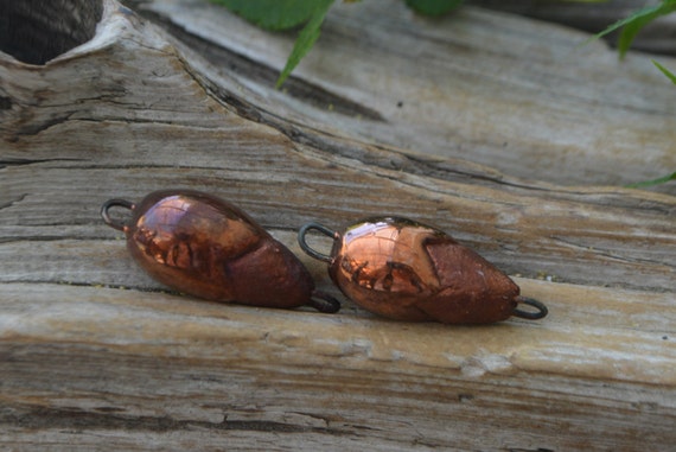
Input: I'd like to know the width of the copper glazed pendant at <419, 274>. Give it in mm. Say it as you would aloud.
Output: fifteen millimetres
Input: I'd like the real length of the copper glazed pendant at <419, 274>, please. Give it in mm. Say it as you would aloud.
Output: forty millimetres
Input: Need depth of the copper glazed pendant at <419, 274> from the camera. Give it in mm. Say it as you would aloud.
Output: one hundred sixty-two millimetres
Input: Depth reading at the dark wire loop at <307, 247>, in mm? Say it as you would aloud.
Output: one hundred seventy millimetres
